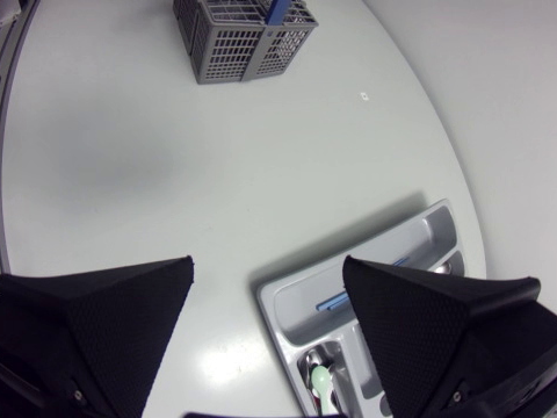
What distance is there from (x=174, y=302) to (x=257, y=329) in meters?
0.228

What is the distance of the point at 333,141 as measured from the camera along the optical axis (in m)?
0.396

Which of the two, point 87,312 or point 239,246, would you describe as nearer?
point 87,312

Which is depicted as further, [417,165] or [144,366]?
[417,165]

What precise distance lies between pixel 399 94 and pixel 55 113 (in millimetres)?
648

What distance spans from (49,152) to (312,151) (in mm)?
368

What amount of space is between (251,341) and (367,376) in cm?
18.7

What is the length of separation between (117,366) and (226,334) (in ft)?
0.811

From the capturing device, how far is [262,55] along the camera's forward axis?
1.021ft

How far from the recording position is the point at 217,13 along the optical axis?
0.231 m

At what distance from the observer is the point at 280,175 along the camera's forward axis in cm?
34.6

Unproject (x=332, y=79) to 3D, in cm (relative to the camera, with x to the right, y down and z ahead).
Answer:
(10.0, -23.5, 43.3)

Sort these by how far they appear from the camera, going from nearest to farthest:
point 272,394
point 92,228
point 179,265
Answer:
point 179,265
point 92,228
point 272,394

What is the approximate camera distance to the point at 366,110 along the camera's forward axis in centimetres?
44.6

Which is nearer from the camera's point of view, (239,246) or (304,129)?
(239,246)

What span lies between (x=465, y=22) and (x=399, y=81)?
0.838 ft

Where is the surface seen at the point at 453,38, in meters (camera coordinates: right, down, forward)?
(0.437, -0.410, 0.442)

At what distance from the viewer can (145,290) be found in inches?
2.71

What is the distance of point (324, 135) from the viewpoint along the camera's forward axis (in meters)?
0.391

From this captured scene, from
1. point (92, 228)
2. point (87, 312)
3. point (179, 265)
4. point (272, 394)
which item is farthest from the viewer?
point (272, 394)

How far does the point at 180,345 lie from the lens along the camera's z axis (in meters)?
0.253

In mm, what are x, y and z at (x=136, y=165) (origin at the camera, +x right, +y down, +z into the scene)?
(-168, -50, 278)

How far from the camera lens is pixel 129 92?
0.290 metres
